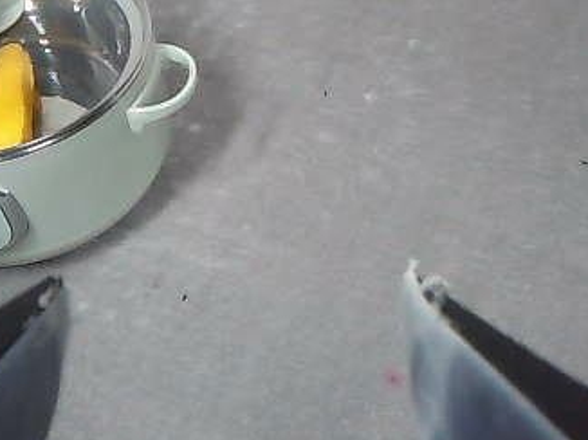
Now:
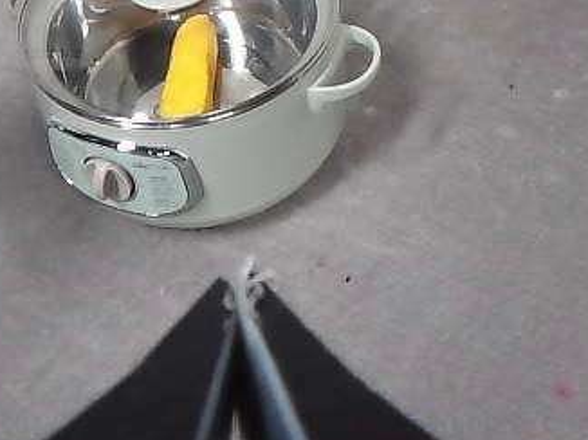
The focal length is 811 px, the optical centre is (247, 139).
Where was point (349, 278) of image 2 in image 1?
[185, 296]
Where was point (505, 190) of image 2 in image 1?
[328, 192]
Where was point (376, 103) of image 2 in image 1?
[200, 120]
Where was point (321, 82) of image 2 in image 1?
[140, 102]
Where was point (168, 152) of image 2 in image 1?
out of view
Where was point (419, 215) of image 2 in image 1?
[249, 225]
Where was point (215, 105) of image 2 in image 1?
[34, 135]
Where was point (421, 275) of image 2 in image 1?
[255, 284]
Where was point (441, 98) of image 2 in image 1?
[261, 109]
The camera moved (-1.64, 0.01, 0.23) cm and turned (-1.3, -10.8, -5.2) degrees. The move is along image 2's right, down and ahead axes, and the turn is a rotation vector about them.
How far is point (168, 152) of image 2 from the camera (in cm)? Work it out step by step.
In image 1: out of view, so can't triangulate
Estimated depth ~ 54.0 cm
